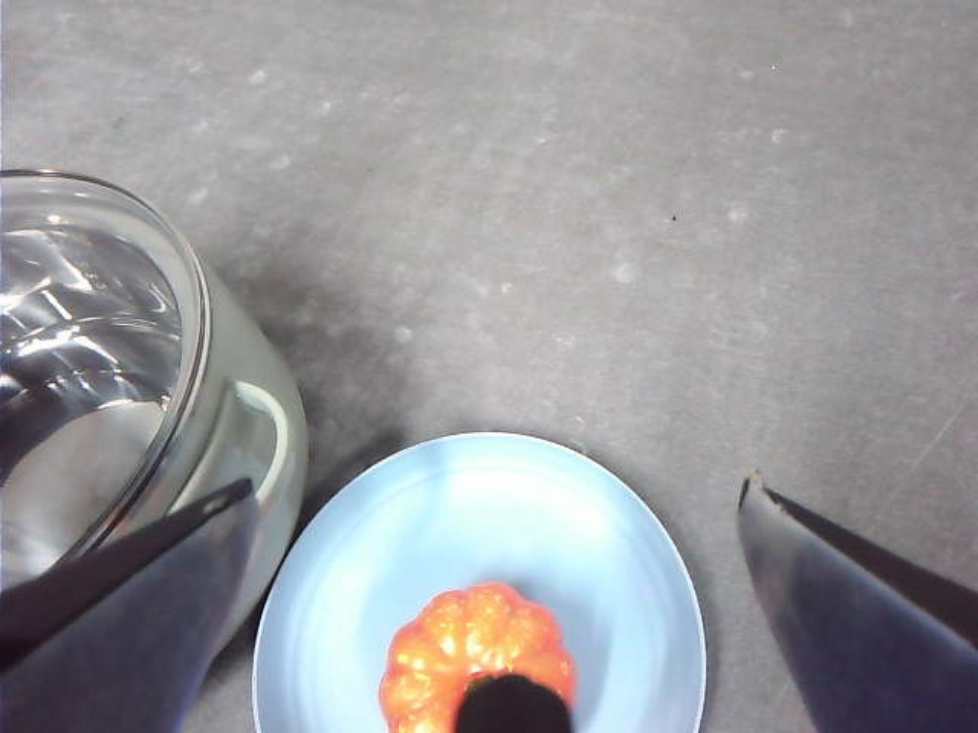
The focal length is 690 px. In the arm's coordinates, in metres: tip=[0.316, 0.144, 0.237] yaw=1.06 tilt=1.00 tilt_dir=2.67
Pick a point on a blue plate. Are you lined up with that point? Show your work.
Blue plate: pixel (460, 510)
Spot straight below the gripper: (524, 682)
Offset right in the picture ≈ -0.033 m
Offset up in the picture ≈ 0.092 m
Picture right, in the arm's axes = (cos(yaw), sin(yaw)) = (cos(1.06), sin(1.06)) = (0.489, 0.872)
Picture up, in the arm's axes = (-sin(yaw), cos(yaw)) = (-0.872, 0.489)
Move = offset right * picture right + offset up * picture up = -0.033 * (0.489, 0.872) + 0.092 * (-0.872, 0.489) = (-0.096, 0.016) m
Target = tip + move = (0.316, 0.144) + (-0.096, 0.016) = (0.220, 0.160) m
Length of the move = sqrt((-0.096)^2 + 0.016^2) = 0.097 m
Lined up (within 0.02 m)? 0.097 >= 0.02, so no
